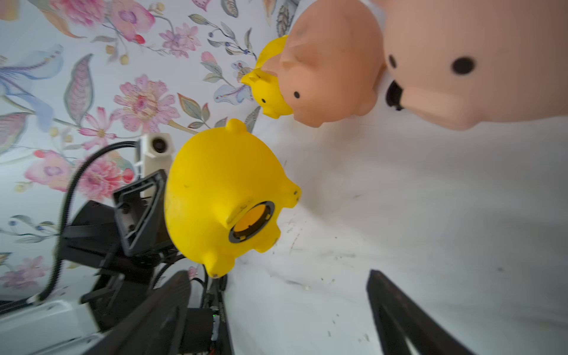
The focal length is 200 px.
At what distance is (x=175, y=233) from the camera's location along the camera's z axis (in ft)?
0.44

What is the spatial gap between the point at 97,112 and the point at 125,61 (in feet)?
0.46

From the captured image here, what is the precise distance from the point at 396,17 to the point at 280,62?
0.390 feet

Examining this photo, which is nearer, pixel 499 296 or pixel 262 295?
pixel 499 296

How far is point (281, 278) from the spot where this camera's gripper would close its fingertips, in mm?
181

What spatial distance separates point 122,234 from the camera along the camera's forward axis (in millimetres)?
184

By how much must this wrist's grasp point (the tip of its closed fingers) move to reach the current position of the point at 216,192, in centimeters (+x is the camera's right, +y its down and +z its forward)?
(-4.0, -3.8, 3.3)

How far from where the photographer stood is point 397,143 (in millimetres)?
171

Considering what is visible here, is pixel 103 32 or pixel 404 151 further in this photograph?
pixel 103 32

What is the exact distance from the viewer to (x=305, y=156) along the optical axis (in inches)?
11.40

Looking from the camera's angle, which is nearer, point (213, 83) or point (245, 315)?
point (245, 315)

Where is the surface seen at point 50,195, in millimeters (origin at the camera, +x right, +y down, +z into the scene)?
(-577, 62, 503)

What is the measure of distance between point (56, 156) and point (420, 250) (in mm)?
743

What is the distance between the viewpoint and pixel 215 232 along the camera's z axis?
0.442 feet

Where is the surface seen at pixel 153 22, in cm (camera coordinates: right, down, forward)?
(-31.8, -35.5, 51.1)

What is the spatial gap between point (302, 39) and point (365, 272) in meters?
0.19

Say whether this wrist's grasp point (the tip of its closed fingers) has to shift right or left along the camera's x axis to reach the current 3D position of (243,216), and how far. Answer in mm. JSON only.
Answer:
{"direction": "left", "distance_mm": 24}

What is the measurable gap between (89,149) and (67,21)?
27.4 cm

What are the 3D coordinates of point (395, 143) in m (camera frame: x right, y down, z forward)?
(0.103, -0.022, 0.173)

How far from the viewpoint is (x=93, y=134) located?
51.0 centimetres

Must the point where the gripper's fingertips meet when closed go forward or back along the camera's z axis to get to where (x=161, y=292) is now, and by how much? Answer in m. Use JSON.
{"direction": "back", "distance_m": 0.018}

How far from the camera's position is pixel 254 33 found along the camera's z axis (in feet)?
2.00

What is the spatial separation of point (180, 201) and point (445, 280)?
17.0 centimetres

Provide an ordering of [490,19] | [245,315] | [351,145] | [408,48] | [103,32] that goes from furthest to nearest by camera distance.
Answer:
[103,32] → [245,315] → [351,145] → [408,48] → [490,19]

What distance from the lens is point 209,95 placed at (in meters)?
0.60

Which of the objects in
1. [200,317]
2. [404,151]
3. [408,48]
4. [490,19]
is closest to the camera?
[490,19]

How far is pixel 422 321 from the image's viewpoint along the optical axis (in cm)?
6.4
